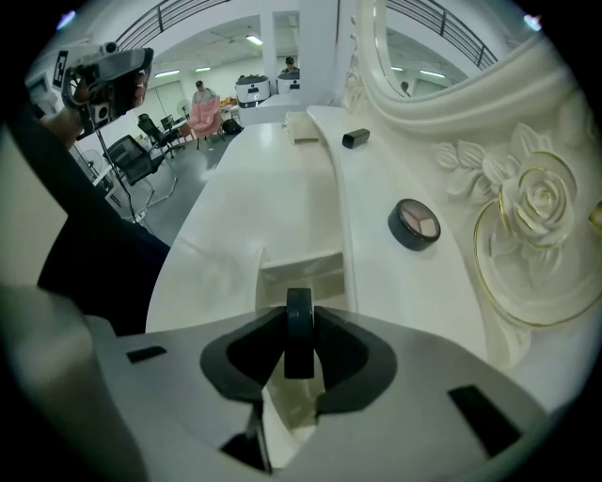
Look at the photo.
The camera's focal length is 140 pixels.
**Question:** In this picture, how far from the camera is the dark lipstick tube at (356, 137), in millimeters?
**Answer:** approx. 195 mm

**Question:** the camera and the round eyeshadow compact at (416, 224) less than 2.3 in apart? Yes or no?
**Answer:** no

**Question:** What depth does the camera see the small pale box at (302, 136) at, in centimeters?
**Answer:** approx. 39.1 cm

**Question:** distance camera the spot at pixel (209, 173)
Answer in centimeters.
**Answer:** approx. 172.0 cm

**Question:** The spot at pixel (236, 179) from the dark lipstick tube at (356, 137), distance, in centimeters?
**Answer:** approx. 27.1 cm

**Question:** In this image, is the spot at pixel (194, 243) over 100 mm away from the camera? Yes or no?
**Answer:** yes

